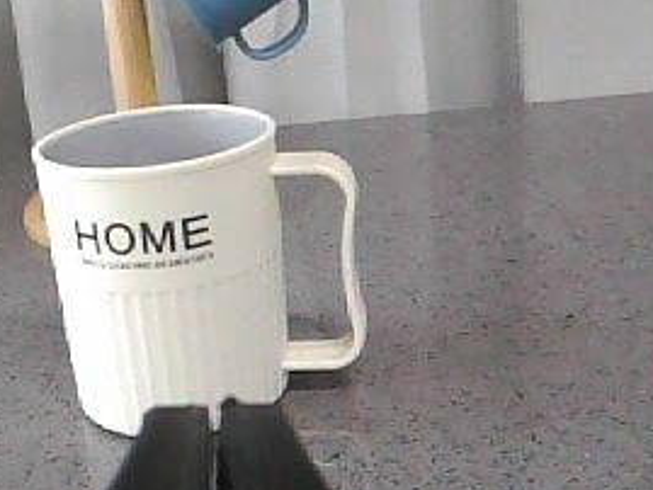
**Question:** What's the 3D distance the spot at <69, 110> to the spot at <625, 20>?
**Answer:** Approx. 14.1 inches

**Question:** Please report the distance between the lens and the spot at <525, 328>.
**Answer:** Approx. 18.2 inches

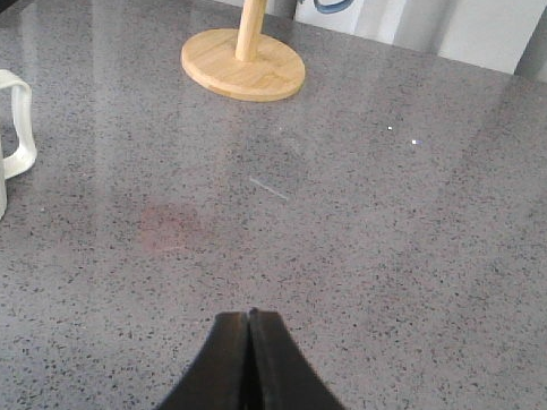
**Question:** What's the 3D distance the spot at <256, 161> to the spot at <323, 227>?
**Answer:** Approx. 3.4 inches

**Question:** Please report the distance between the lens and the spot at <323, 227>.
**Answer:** Approx. 17.1 inches

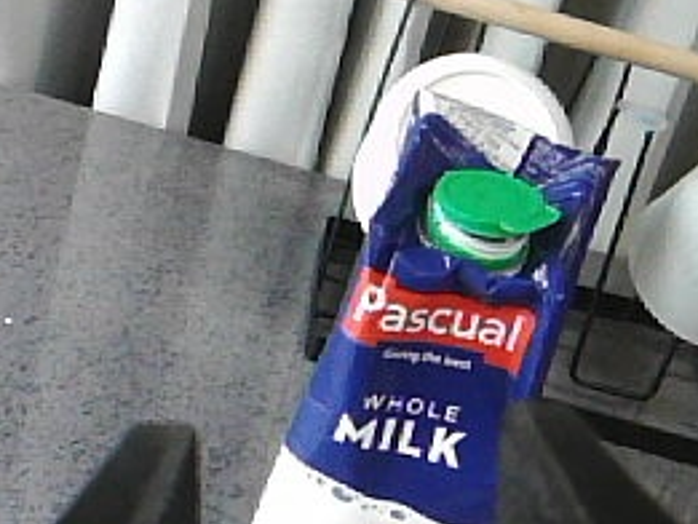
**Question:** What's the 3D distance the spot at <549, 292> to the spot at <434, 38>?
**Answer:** Approx. 15.5 inches

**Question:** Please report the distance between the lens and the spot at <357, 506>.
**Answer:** Approx. 14.7 inches

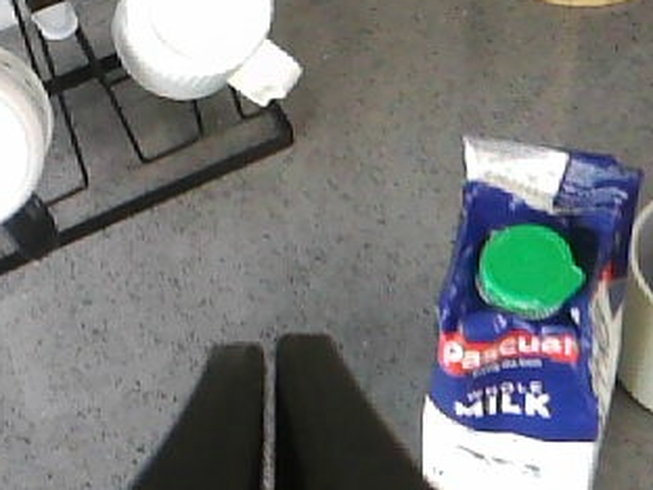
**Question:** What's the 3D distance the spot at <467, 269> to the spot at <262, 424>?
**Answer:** Approx. 11.4 inches

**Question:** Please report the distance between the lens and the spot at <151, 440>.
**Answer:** Approx. 22.0 inches

